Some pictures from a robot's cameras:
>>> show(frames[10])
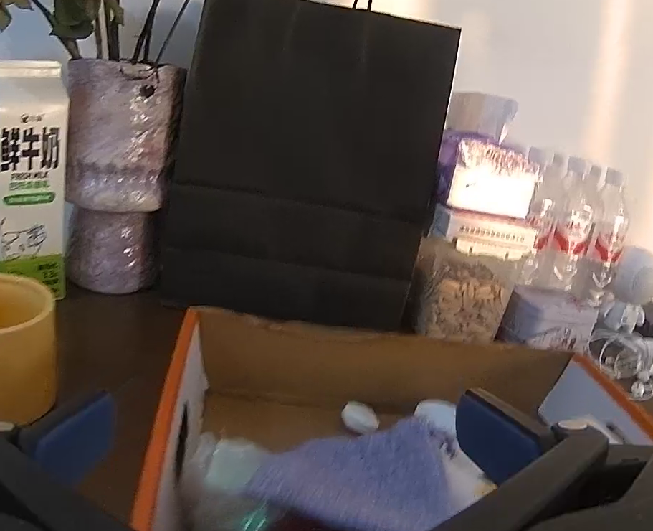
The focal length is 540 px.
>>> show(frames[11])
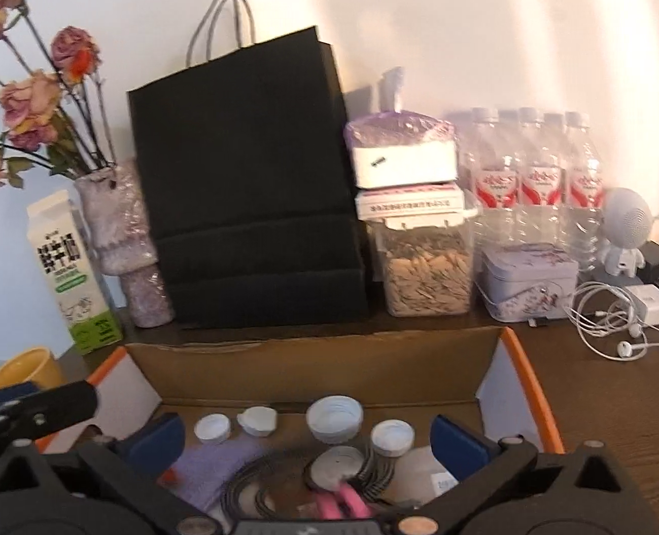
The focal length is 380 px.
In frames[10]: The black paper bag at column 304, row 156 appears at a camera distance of 514 mm.
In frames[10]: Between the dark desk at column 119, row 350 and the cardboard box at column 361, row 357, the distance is 208 mm.
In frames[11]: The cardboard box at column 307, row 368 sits 286 mm from the camera.
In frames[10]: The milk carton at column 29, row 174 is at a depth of 434 mm.
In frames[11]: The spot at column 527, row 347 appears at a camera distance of 335 mm.
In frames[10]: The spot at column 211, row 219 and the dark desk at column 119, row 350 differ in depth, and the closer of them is the dark desk at column 119, row 350.
